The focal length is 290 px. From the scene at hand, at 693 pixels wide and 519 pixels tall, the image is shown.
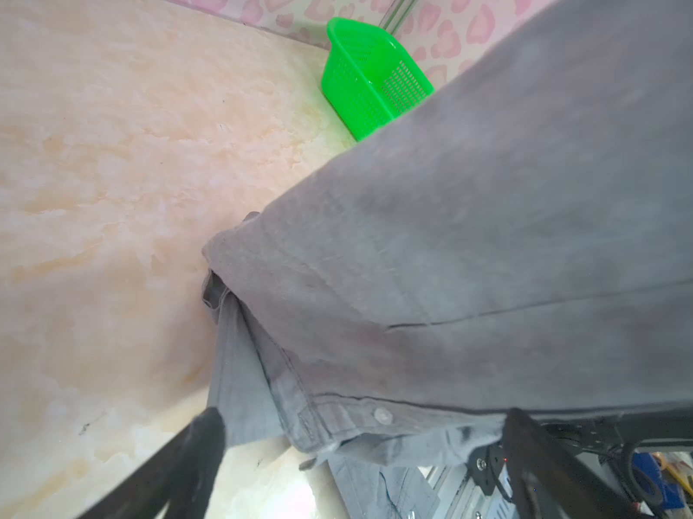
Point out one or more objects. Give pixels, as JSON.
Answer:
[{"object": "bright green basket", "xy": [370, 76]}]

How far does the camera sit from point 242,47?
48.9cm

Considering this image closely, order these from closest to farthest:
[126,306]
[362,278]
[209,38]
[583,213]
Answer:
[583,213]
[362,278]
[126,306]
[209,38]

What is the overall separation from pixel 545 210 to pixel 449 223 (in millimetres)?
26

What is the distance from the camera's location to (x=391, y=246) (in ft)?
0.35

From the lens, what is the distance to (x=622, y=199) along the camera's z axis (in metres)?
0.06

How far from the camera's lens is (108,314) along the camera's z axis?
248 millimetres

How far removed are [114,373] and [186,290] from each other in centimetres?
8.1

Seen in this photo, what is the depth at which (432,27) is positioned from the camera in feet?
2.19

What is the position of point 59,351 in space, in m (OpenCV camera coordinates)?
(-0.210, 0.063, 0.224)

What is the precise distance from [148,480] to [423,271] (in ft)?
0.30

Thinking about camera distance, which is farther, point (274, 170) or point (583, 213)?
point (274, 170)

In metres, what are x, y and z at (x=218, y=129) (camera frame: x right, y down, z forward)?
(-0.167, -0.160, 0.391)

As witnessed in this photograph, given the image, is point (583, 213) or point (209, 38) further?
point (209, 38)

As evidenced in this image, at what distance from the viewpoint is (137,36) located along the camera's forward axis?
381 millimetres

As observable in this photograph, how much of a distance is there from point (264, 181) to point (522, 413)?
0.38 metres

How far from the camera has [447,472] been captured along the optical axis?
0.36 metres

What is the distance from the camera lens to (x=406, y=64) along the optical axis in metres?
0.65
